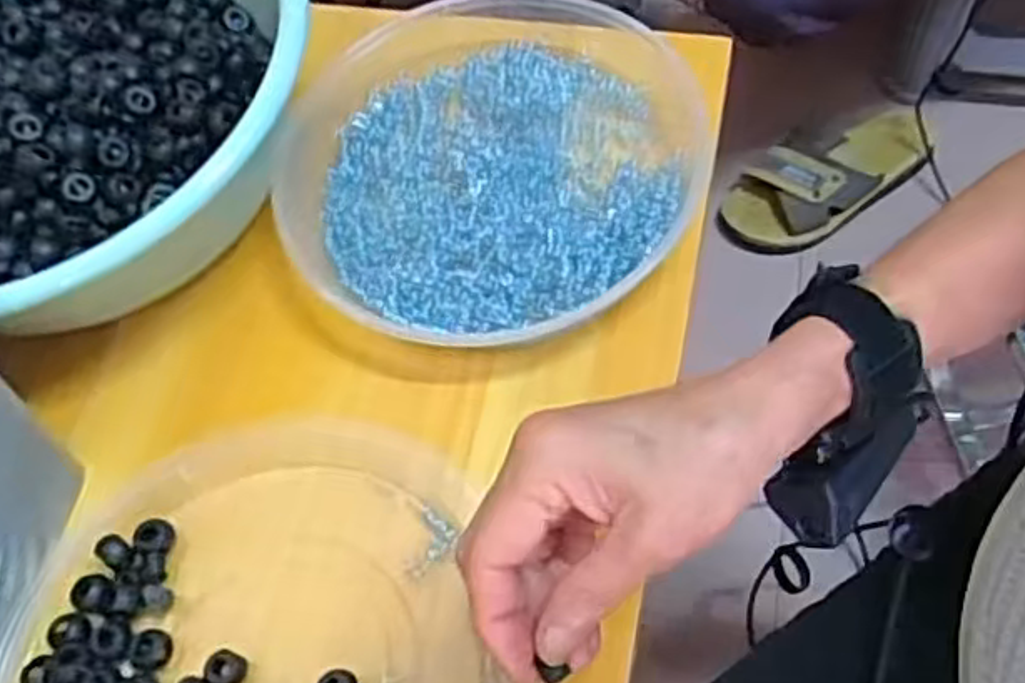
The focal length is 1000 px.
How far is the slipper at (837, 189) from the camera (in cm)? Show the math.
Opposite edges: (724, 236), (924, 121)
Actual size parallel to the image plane: about 26.2 cm
Size in pixels = sqrt((924 - 724)^2 + (236 - 121)^2) = 231 px
Distance = focal length * actual size / size in pixels = 1000 * 26.2 / 231 = 113.4 cm
